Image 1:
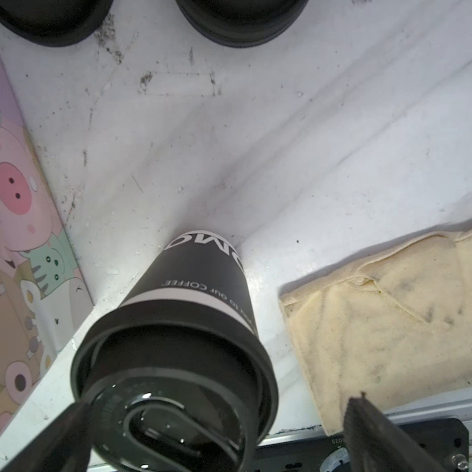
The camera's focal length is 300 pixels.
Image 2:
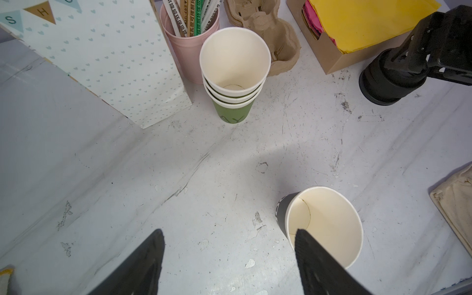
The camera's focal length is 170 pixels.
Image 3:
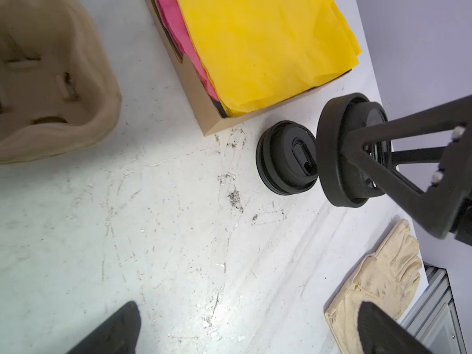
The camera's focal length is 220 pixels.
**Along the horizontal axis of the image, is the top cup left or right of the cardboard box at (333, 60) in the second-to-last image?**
left

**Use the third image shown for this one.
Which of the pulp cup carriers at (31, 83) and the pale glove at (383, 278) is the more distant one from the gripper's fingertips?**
pale glove

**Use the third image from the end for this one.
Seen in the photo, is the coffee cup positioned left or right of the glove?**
left

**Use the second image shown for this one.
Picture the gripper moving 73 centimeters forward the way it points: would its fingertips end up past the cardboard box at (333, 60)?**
yes

